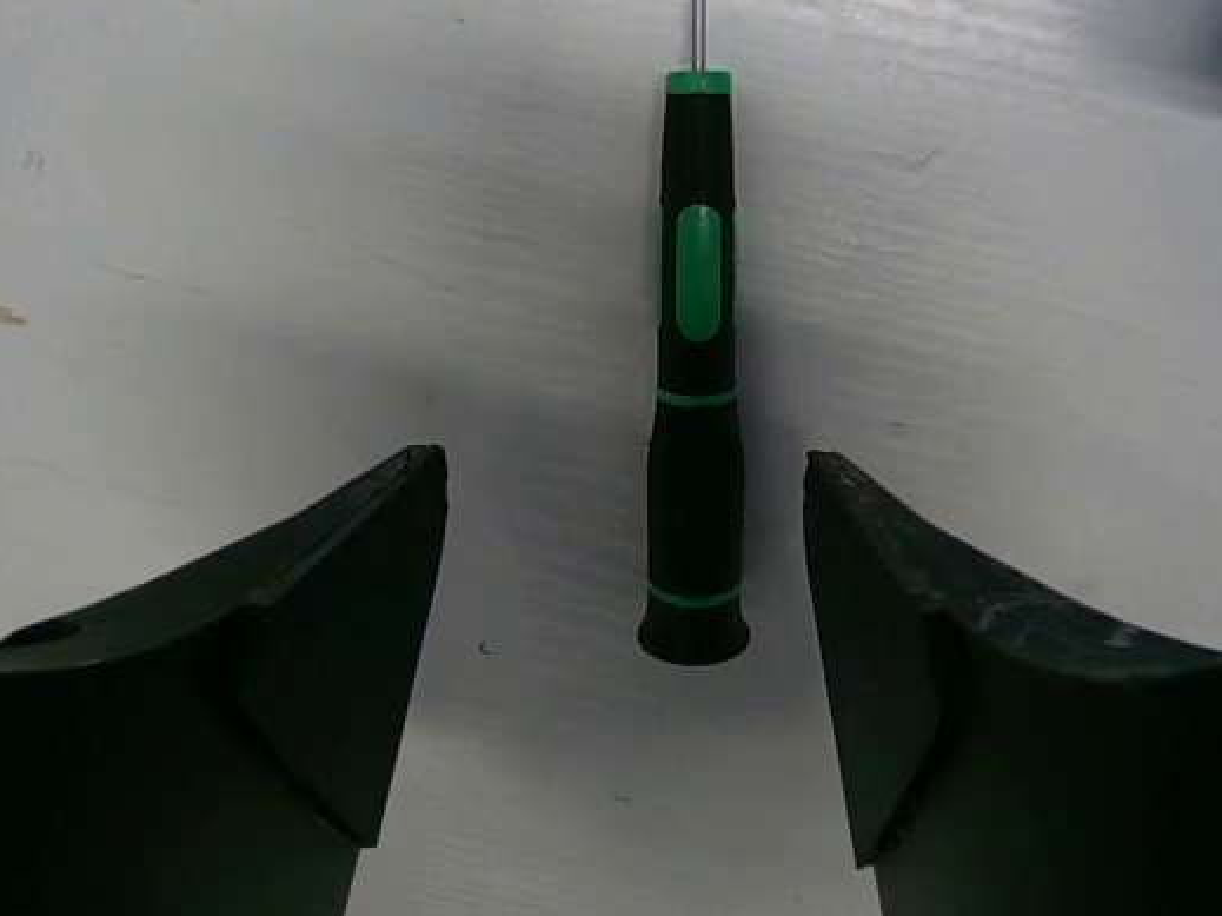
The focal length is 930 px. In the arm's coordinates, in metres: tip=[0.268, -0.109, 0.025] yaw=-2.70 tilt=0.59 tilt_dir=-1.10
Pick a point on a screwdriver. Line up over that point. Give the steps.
Screwdriver: pixel (695, 622)
Going straight down, the gripper lands at: (625, 437)
Offset right in the image ≈ 0.012 m
Offset up in the image ≈ -0.028 m
Image right, in the arm's axes = (cos(yaw), sin(yaw)) = (cos(-2.70), sin(-2.70)) = (-0.904, -0.427)
Image up, in the arm's axes = (-sin(yaw), cos(yaw)) = (0.427, -0.904)
Move = offset right × image right + offset up × image up = 0.012 × (-0.904, -0.427) + (-0.028) × (0.427, -0.904) = (-0.023, 0.020) m
Goal = tip + move = (0.268, -0.109) + (-0.023, 0.020) = (0.245, -0.089) m
Length of the move = √((-0.023)² + 0.020²) = 0.030 m
Already lined up (within 0.02 m)? 0.030 ≥ 0.02, so no
